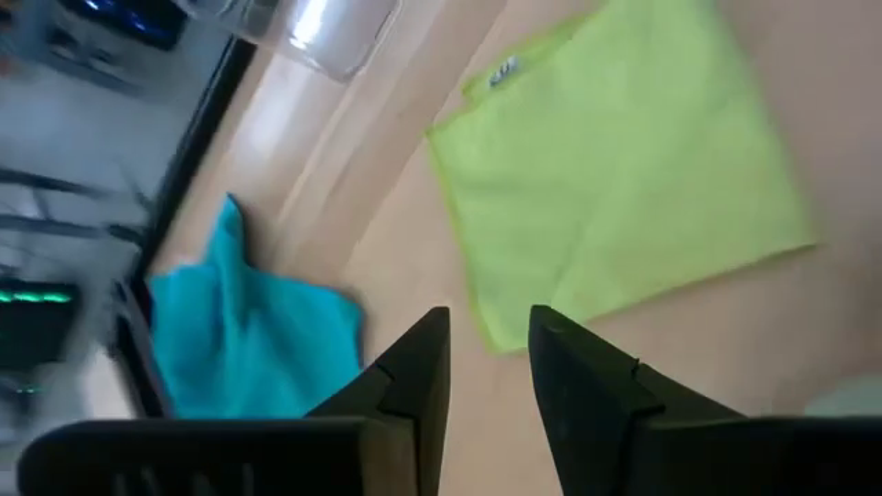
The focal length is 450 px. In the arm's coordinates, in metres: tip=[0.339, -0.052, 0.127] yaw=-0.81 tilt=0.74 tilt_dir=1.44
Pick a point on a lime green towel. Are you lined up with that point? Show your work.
Lime green towel: pixel (611, 159)
Going straight down, the gripper lands at: (599, 337)
Gap right in the picture ≈ 0.013 m
Gap up in the picture ≈ 0.091 m
Picture right, in the arm's axes = (cos(yaw), sin(yaw)) = (cos(-0.81), sin(-0.81)) = (0.689, -0.724)
Picture up, in the arm's axes = (-sin(yaw), cos(yaw)) = (0.724, 0.689)
Move = gap right × picture right + gap up × picture up = 0.013 × (0.689, -0.724) + 0.091 × (0.724, 0.689) = (0.075, 0.053) m
New position = tip + move = (0.339, -0.052) + (0.075, 0.053) = (0.414, 0.001) m
Distance to move = √(0.075² + 0.053²) = 0.092 m
Lined up (within 0.02 m)? 0.092 ≥ 0.02, so no
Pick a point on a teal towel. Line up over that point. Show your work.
Teal towel: pixel (255, 335)
Going straight down, the gripper lands at: (599, 337)
Gap right in the picture ≈ -0.252 m
Gap up in the picture ≈ 0.004 m
Picture right, in the arm's axes = (cos(yaw), sin(yaw)) = (cos(-0.81), sin(-0.81)) = (0.689, -0.724)
Picture up, in the arm's axes = (-sin(yaw), cos(yaw)) = (0.724, 0.689)
Move = gap right × picture right + gap up × picture up = -0.252 × (0.689, -0.724) + 0.004 × (0.724, 0.689) = (-0.171, 0.185) m
New position = tip + move = (0.339, -0.052) + (-0.171, 0.185) = (0.168, 0.133) m
Distance to move = √((-0.171)² + 0.185²) = 0.252 m
Lined up before moving (within 0.02 m)? 0.252 ≥ 0.02, so no
